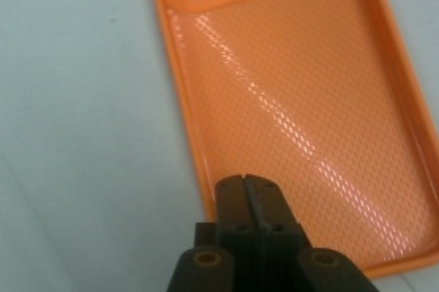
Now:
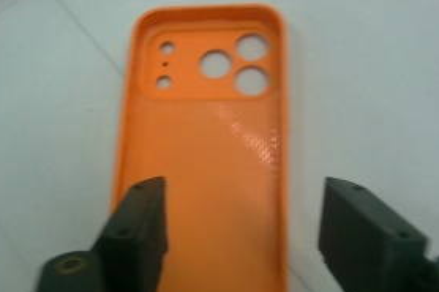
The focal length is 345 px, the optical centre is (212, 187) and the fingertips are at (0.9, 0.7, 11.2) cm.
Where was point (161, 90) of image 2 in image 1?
[198, 2]
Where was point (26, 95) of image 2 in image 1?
[35, 3]
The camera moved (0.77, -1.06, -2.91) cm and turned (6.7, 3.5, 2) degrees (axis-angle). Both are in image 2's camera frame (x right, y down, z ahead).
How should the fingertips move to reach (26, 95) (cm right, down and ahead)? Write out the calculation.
In image 1: (35, 3)
Lens distortion: small
With the camera's turn undone = (35, 3) rotated by (-6.7, -3.5, -2) degrees = (12, 53)
Shift in y = 53 - 95 = -42 px
Pixels from centre = 53 - 187 = -134 px
Depth = (focal length * move down - pixels from centre * move ahead) / shift = (345 * (-1.06) - (-134) * (-2.91)) / (-42) = (-365.7 - 389.94) / (-42) = -755.64 / (-42) = 18.0 cm
Right of the camera = (x - centre x) * depth / focal length = (26 - 212) * 18.0 / 345 = -9.7 cm
Down from the camera = (y - centre y) * depth / focal length = (95 - 187) * 18.0 / 345 = -4.8 cm
Offset = (right, down, depth) - fingertips = (-9.7, -4.8, 18.0) - (0.9, 0.7, 11.2) = (-10.6, -5.5, 6.8) cm
Between the fingers? no
